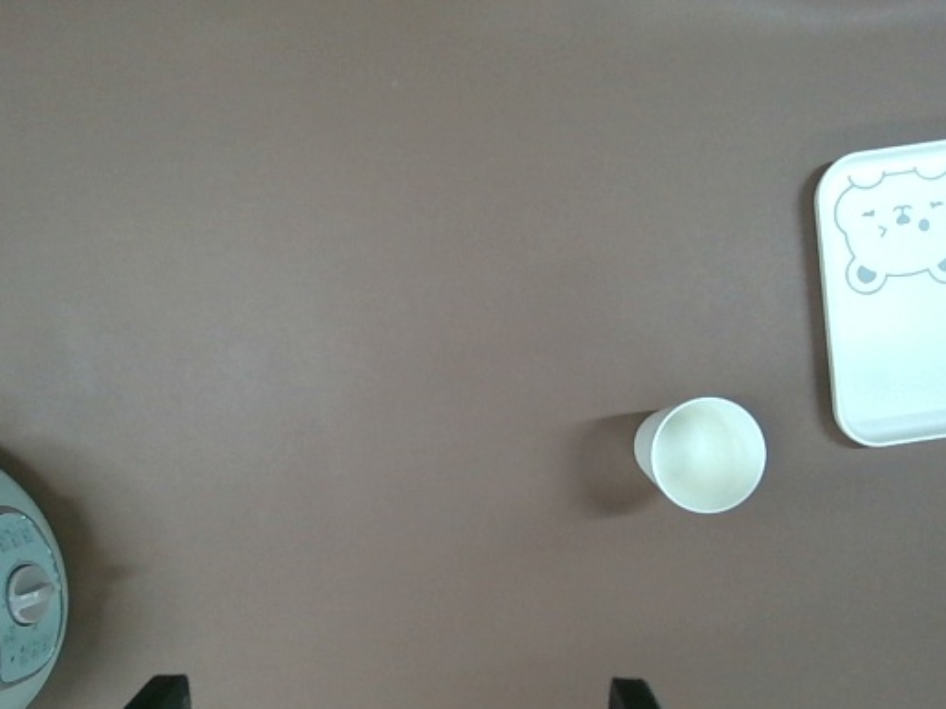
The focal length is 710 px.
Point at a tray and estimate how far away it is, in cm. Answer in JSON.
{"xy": [921, 224], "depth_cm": 53.5}
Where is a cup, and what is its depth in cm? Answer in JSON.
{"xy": [701, 449], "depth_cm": 54.7}
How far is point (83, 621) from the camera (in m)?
0.56
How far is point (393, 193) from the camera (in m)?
0.54
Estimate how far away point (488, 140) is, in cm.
53.2
